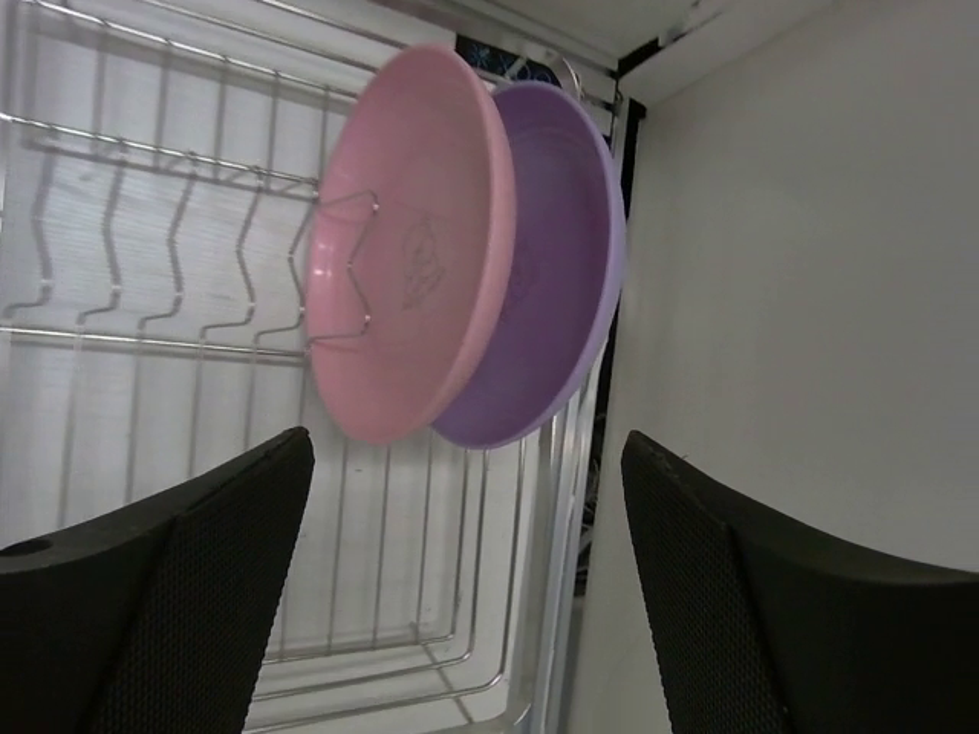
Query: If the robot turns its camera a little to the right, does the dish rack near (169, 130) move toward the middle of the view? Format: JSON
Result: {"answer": "no"}
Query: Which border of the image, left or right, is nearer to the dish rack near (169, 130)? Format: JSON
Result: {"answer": "left"}
